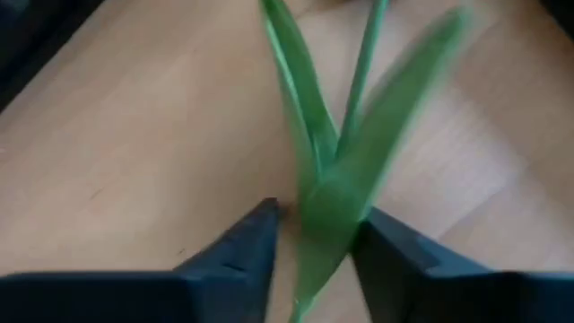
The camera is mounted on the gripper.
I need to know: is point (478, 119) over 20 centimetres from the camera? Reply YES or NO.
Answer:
NO.
